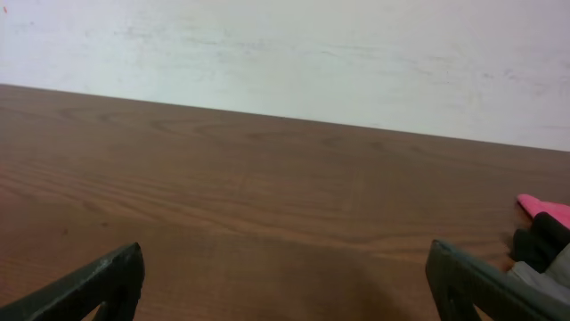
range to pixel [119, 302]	0.083m.
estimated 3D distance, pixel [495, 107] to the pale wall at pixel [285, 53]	0.405m.
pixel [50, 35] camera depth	0.601m.
